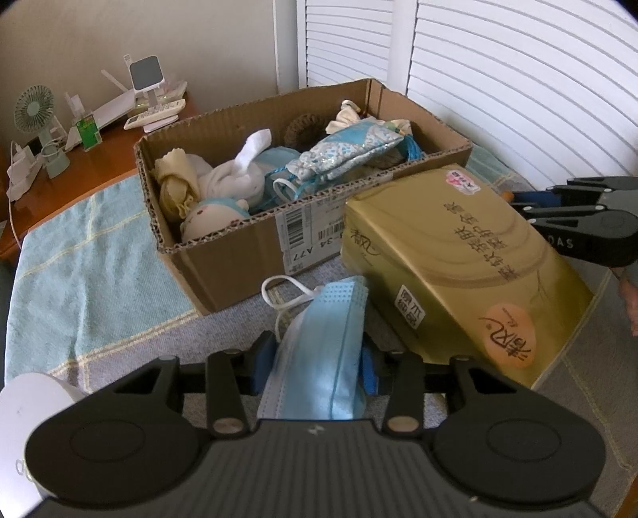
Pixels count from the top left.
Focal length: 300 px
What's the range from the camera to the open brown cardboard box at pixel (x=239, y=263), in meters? Close to 0.153 meters.
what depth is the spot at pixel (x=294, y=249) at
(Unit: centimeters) Estimated at 16.9 centimeters.
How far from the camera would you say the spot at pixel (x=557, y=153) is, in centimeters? Maybe 23.1 centimeters.
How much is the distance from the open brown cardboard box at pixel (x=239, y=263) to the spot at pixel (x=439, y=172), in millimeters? About 132 millimeters, straight-line.
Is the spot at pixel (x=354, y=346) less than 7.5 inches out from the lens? Yes
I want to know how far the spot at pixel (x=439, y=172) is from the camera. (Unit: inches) It's 6.7 inches away.
